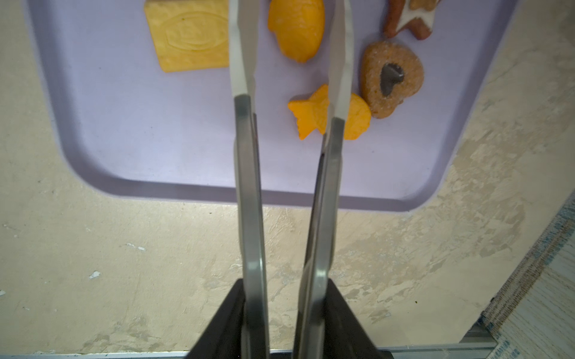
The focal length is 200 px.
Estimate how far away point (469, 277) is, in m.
0.280
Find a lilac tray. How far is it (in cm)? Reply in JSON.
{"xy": [144, 127], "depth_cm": 15.3}
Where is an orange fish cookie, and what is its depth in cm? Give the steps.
Pixel: (296, 18)
Edges: (270, 31), (323, 31)
Size in the image = 323 − 270 = 53 px
True size ≈ 3.6 cm
Depth = focal length × true size ÷ size in the image = 200 × 3.6 ÷ 53 = 13.6 cm
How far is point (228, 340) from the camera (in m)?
0.065
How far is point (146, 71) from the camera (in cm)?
14.0
